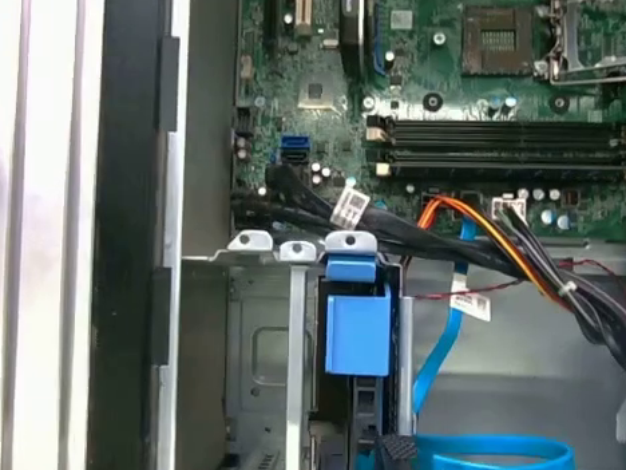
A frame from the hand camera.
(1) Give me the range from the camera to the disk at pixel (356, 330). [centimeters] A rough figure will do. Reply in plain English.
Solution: The depth is 18 cm.
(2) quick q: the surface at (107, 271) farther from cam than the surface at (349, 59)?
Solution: No.
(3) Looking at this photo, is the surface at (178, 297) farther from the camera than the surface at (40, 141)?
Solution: No.
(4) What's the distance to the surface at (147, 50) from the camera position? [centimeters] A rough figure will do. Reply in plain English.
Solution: Depth: 17 cm.
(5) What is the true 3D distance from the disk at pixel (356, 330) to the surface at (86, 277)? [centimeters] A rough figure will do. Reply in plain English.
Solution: Roughly 24 cm in a straight line.
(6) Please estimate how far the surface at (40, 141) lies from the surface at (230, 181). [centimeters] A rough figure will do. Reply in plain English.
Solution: Roughly 15 cm in a straight line.
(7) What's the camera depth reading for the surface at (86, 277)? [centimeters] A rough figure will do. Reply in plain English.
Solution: The camera is 35 cm from the surface at (86, 277).
